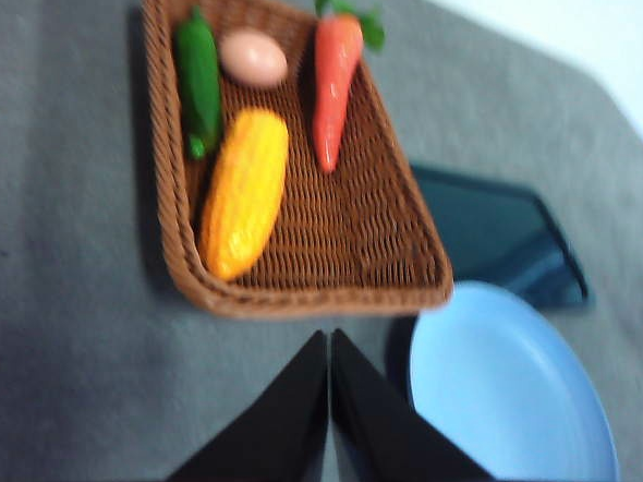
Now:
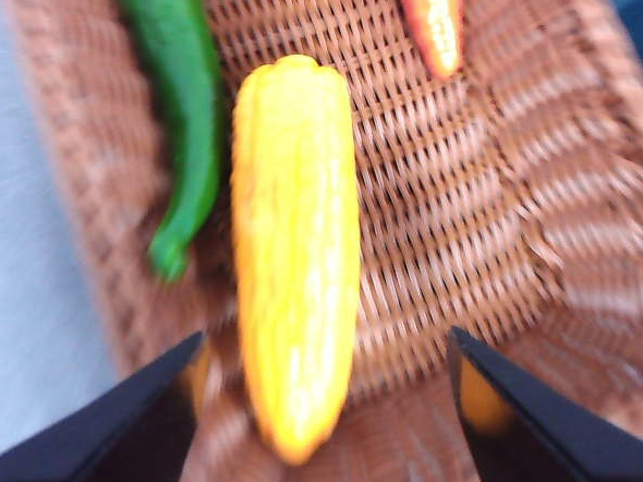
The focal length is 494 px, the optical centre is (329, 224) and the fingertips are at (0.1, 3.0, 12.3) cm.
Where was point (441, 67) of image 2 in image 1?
[327, 164]
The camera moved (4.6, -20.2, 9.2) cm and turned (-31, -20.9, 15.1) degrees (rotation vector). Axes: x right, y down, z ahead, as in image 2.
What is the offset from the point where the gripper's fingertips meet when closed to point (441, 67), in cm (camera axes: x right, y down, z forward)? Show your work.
Match in image 1: (327, 164)
Lens distortion: small
With the camera's turn undone = (327, 164) rotated by (31, 20.9, -15.1) degrees = (477, -204)
Shift in y = -204 − 67 = -271 px
Pixels from centre = -204 − 224 = -428 px
Depth = (focal length × move down − pixels from centre × move ahead) ÷ shift = (494 × (-20.2) − (-428) × 9.2) ÷ (-271) = (-9978.8 − (-3937.6)) ÷ (-271) = -6041.2 ÷ (-271) = 22.3 cm
Right of the camera = (x − centre x) × depth ÷ focal length = (441 − 329) × 22.3 ÷ 494 = 5.1 cm
Down from the camera = (y − centre y) × depth ÷ focal length = (67 − 224) × 22.3 ÷ 494 = -7.1 cm
From the fingertips = (right, down, depth) − fingertips = (5.1, -7.1, 22.3) − (0.1, 3.0, 12.3) = (5.0, -10.1, 10.0) cm
Between the fingers? no
